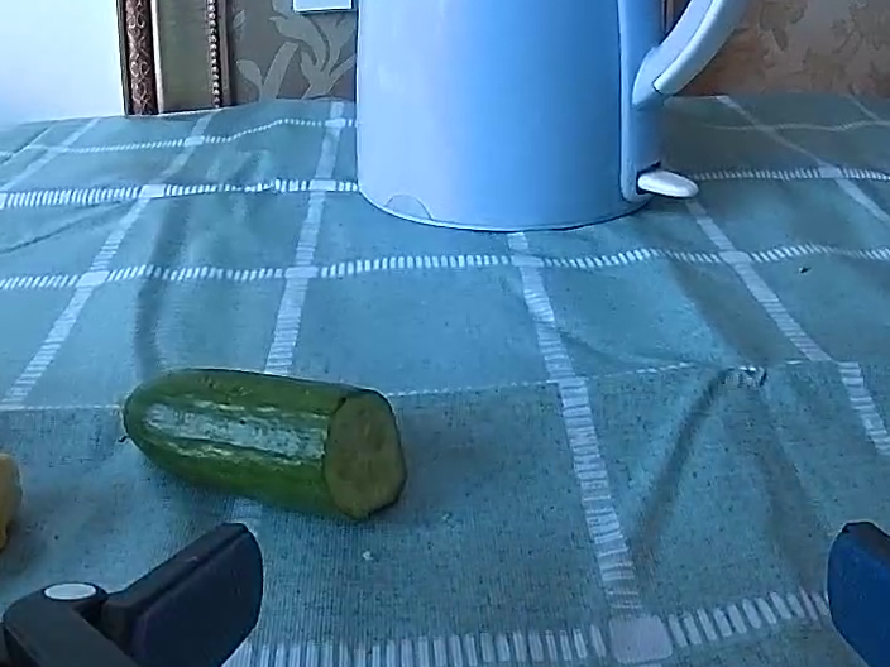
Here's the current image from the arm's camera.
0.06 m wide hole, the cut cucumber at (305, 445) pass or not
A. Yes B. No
A. Yes

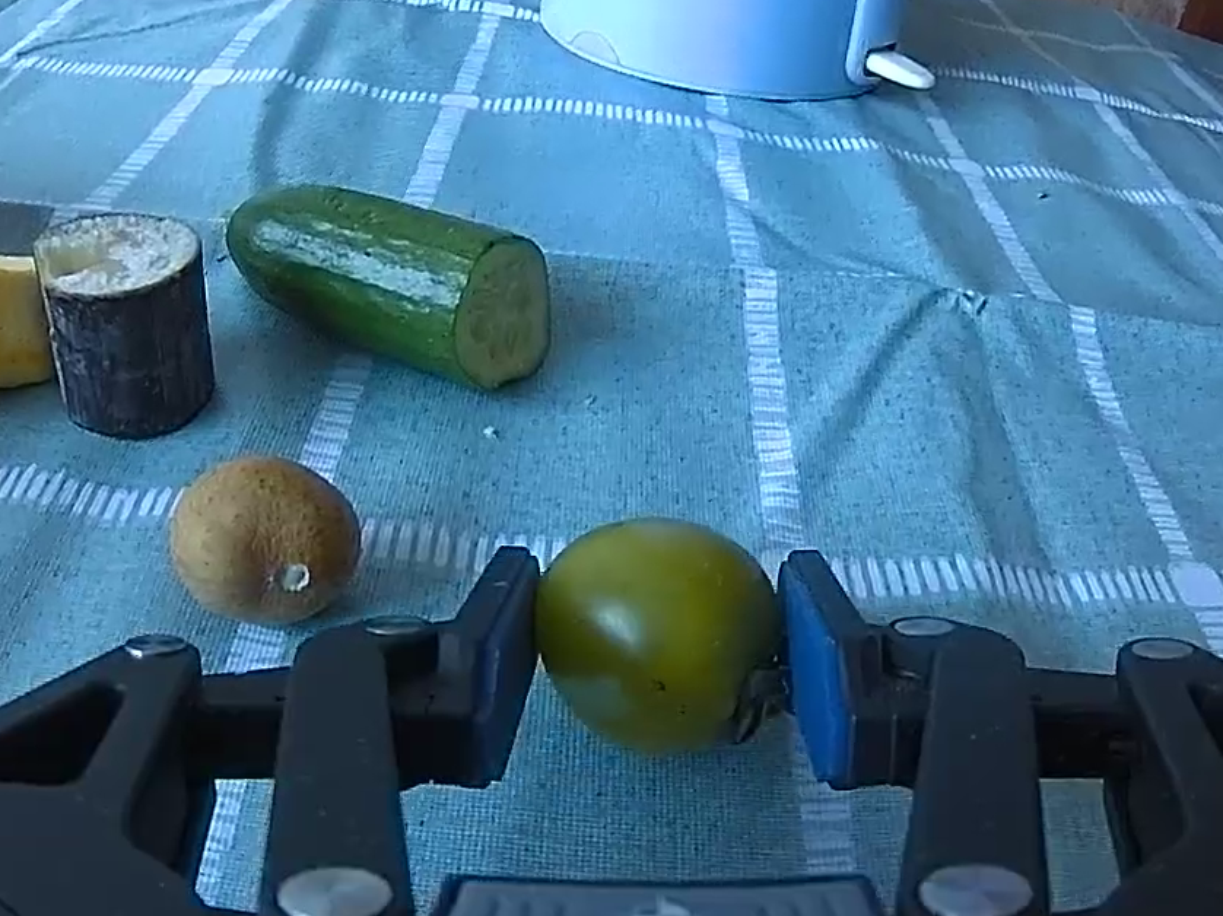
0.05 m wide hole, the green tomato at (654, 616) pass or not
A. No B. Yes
B. Yes

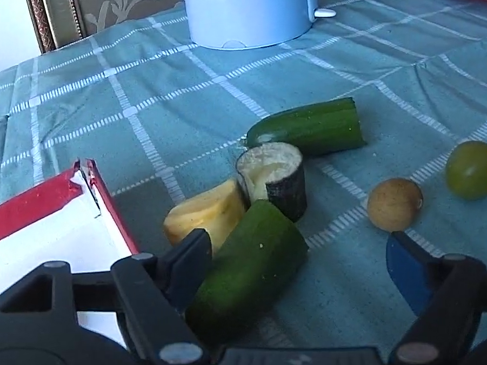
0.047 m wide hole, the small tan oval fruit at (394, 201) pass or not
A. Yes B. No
A. Yes

